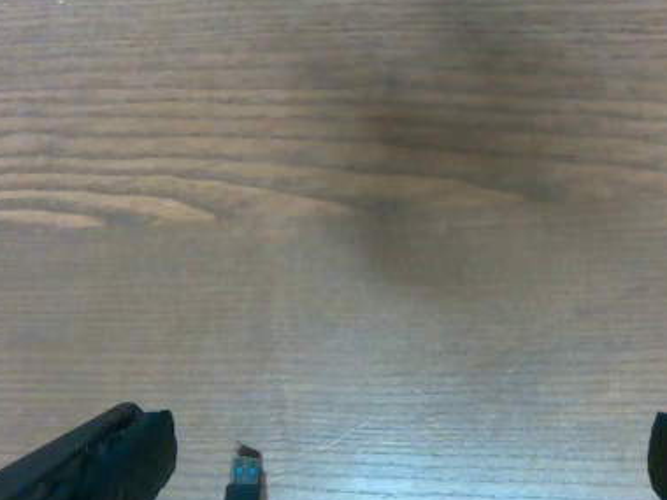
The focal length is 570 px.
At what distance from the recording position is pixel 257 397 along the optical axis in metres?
0.291

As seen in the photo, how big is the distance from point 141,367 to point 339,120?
0.535ft

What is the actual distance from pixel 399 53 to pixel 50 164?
201 mm

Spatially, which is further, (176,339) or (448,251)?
(176,339)

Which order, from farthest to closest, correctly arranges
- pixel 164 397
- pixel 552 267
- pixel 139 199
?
pixel 139 199, pixel 164 397, pixel 552 267

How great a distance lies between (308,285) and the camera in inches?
11.64

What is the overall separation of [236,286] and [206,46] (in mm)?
138

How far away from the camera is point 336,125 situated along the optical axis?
307mm

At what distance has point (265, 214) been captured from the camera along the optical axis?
307mm

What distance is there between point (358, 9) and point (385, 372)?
0.198 meters

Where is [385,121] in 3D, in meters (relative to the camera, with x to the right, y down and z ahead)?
(0.028, -0.068, 0.302)

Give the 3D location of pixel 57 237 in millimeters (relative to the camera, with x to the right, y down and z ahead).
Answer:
(-146, -7, 327)

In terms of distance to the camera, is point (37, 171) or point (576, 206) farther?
point (37, 171)

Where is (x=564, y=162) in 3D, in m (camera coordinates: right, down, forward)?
(0.119, -0.045, 0.280)

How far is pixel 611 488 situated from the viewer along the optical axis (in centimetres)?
25.1

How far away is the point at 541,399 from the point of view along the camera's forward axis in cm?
26.4

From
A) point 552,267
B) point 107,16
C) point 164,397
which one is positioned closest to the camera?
point 552,267

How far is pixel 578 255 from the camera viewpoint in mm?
271

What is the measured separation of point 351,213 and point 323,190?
0.020 metres

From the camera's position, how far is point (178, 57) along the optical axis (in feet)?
1.092

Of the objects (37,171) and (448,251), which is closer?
(448,251)

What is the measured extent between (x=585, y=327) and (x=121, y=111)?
273 mm

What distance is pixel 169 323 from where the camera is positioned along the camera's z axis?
307mm
